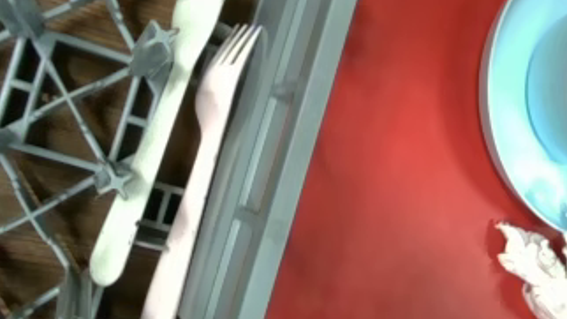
> What's the distance from my viewpoint to the surface at 101,27?
A) 69 cm
B) 109 cm
C) 27 cm
D) 43 cm
C)
> Quick one: the surface at 74,237 or the surface at 546,62, which is farther out from the camera?
A) the surface at 74,237
B) the surface at 546,62
B)
> In this picture, how far from the camera is the surface at 324,143?
A) 31 cm
B) 16 cm
A)
> Give me the range from the camera to the surface at 504,302.
A) 157 cm
B) 17 cm
C) 74 cm
D) 35 cm
D)
